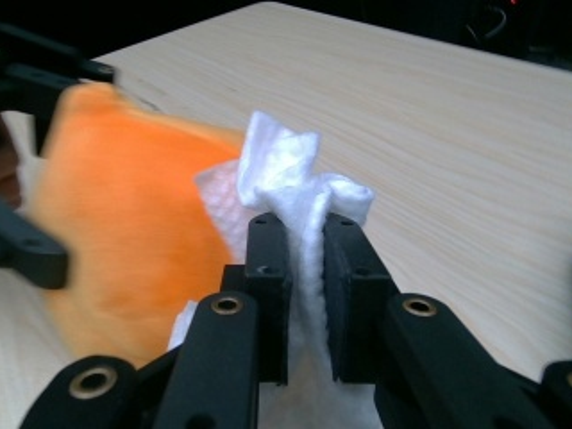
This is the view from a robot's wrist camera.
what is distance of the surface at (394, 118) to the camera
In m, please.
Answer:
Roughly 0.370 m.
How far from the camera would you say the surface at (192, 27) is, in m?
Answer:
0.588 m.
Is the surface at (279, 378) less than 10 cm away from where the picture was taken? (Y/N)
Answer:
Y
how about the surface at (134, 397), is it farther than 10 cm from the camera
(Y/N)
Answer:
N
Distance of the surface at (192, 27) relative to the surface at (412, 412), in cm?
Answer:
Best guess: 63.6 cm.
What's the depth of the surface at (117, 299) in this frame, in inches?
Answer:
Somewhere near 4.5 in.
